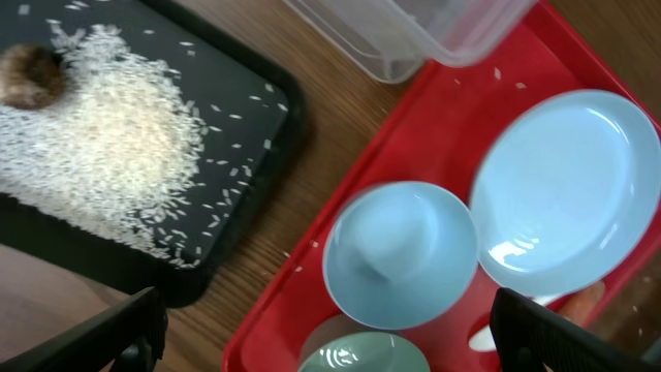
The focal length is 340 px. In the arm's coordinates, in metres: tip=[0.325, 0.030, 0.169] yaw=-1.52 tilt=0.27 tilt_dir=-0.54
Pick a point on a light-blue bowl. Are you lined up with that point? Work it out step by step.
Light-blue bowl: at (400, 254)
Spot straight below the gripper: (296, 176)
Gap right in the picture ≈ 0.090 m
Gap up in the picture ≈ -0.072 m
Picture right, in the arm's axes = (cos(yaw), sin(yaw)) = (cos(-1.52), sin(-1.52)) = (0.051, -0.999)
Picture up, in the arm's axes = (-sin(yaw), cos(yaw)) = (0.999, 0.051)
Move = gap right × picture right + gap up × picture up = 0.090 × (0.051, -0.999) + (-0.072) × (0.999, 0.051) = (-0.067, -0.094) m
New position = tip + move = (0.325, 0.030) + (-0.067, -0.094) = (0.258, -0.064) m
Distance to move = √((-0.067)² + (-0.094)²) = 0.115 m
Lined up (within 0.02 m)? 0.115 ≥ 0.02, so no
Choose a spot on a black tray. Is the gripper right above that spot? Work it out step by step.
Black tray: at (35, 233)
Spot straight below the gripper: (296, 176)
Gap right in the picture ≈ -0.185 m
Gap up in the picture ≈ -0.033 m
Picture right, in the arm's axes = (cos(yaw), sin(yaw)) = (cos(-1.52), sin(-1.52)) = (0.051, -0.999)
Picture up, in the arm's axes = (-sin(yaw), cos(yaw)) = (0.999, 0.051)
Move = gap right × picture right + gap up × picture up = -0.185 × (0.051, -0.999) + (-0.033) × (0.999, 0.051) = (-0.042, 0.183) m
New position = tip + move = (0.325, 0.030) + (-0.042, 0.183) = (0.283, 0.213) m
Distance to move = √((-0.042)² + 0.183²) = 0.188 m
Lined up (within 0.02 m)? 0.188 ≥ 0.02, so no
